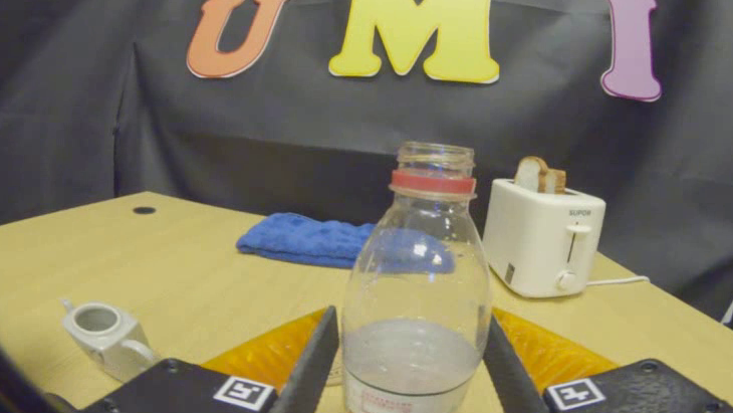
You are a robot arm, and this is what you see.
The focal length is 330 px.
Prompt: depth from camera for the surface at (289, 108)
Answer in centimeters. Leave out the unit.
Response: 68.7

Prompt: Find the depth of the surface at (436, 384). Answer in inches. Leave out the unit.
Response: 4.1

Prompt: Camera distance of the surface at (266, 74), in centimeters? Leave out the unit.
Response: 69.9

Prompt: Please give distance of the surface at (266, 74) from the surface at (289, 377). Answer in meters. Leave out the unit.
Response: 0.769

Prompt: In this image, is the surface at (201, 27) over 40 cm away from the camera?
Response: Yes.

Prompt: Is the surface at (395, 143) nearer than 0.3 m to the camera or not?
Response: No.

